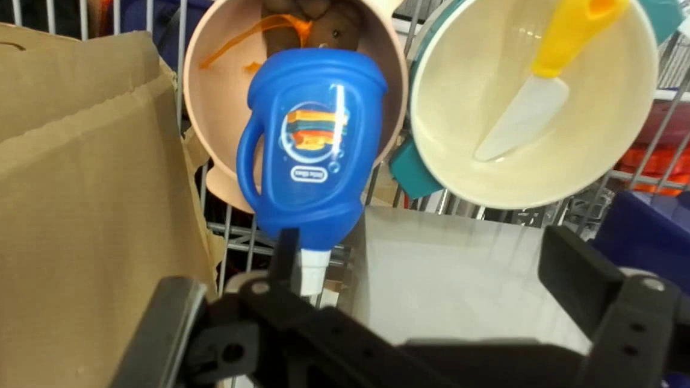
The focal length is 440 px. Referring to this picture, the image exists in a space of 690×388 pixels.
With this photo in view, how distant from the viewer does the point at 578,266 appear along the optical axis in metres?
0.136

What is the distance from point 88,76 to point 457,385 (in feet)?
0.663

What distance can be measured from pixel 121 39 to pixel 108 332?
5.93 inches

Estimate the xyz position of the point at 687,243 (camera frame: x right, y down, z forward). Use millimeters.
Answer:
(192, 28, 248)

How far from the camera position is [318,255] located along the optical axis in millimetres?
226

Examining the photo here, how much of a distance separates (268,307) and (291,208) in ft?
0.377

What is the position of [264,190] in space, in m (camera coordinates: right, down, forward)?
(-0.041, -0.002, 0.225)

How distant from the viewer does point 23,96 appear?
0.535 feet

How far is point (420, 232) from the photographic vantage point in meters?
0.296

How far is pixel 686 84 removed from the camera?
0.884 ft

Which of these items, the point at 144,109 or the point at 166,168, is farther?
the point at 166,168

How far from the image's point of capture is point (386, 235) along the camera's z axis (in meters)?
0.290

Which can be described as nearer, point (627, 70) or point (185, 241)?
point (627, 70)

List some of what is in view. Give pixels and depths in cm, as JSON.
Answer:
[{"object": "bowl", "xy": [219, 116], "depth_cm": 26.3}, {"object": "bottle", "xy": [320, 129], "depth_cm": 21.6}, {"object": "yellow-handled toy knife", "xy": [560, 51], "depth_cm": 22.1}]

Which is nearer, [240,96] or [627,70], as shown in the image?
[627,70]

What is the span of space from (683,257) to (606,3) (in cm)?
15.0

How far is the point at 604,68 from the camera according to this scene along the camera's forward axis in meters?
0.237

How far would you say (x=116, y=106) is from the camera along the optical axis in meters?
0.220
